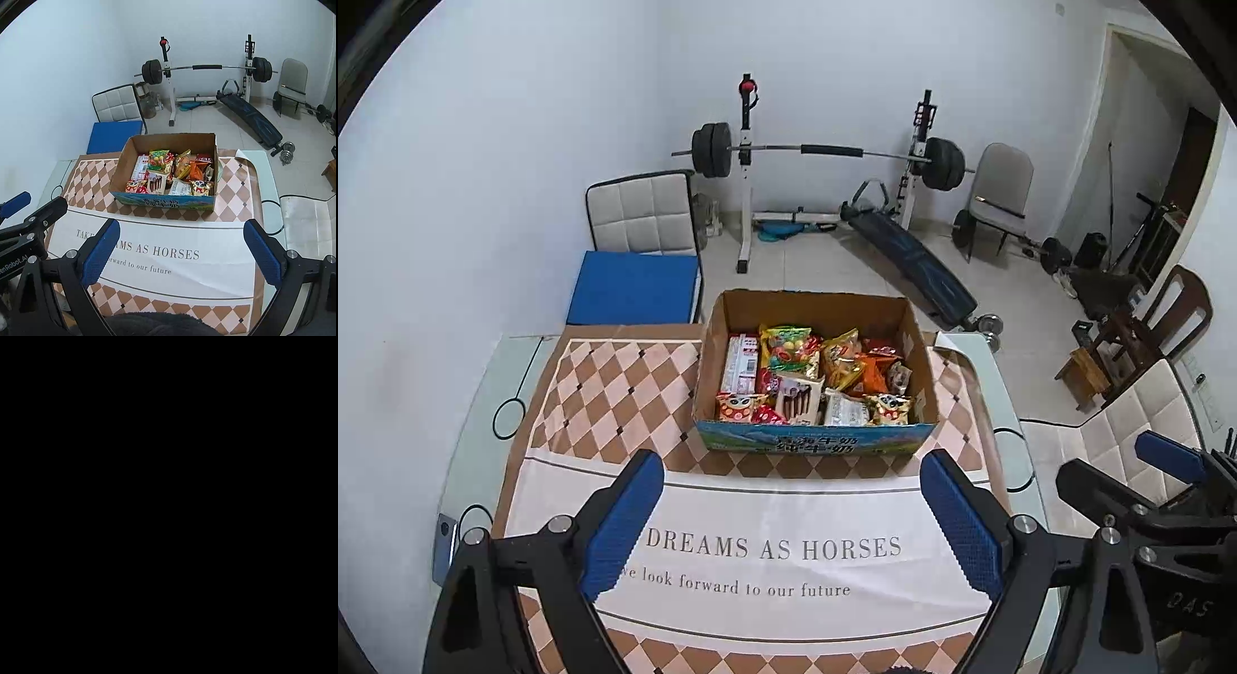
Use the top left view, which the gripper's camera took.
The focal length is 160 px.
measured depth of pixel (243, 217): 0.448 meters
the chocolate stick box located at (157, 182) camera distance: 0.523 meters
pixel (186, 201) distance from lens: 0.444 meters
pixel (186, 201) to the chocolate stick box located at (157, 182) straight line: 0.125 meters
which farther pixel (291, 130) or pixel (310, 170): Pixel (291, 130)
